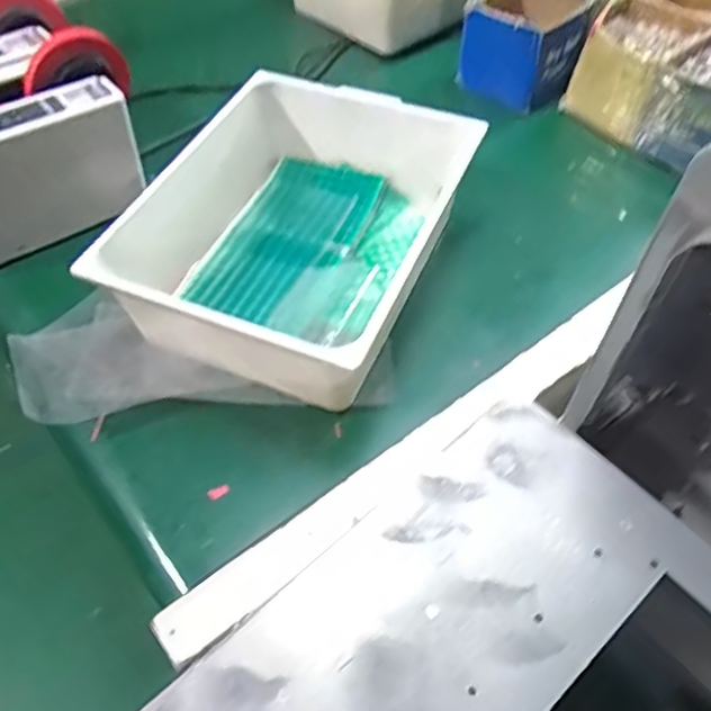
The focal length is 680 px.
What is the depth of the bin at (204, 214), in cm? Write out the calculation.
Opposite edges: (344, 86), (206, 363)
Real size ≈ 33.0 cm
Size in the image = √((344 - 206)² + (363 - 86)²) = 309 px
Depth = focal length × real size / size in the image = 680 × 33.0 / 309 = 72.6 cm
